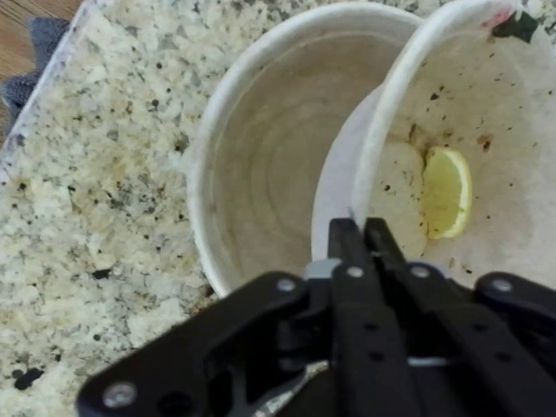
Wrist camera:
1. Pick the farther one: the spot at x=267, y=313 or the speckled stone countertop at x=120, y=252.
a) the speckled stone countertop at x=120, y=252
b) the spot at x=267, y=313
a) the speckled stone countertop at x=120, y=252
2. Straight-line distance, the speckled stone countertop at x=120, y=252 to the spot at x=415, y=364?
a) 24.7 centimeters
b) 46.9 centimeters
a) 24.7 centimeters
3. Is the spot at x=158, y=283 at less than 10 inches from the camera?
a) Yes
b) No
b) No
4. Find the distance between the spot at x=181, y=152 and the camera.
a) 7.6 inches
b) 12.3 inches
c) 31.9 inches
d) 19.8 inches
b) 12.3 inches
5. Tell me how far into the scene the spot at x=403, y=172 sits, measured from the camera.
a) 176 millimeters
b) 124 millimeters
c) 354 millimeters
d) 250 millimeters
d) 250 millimeters
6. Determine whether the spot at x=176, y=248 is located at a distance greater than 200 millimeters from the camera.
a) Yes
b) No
a) Yes
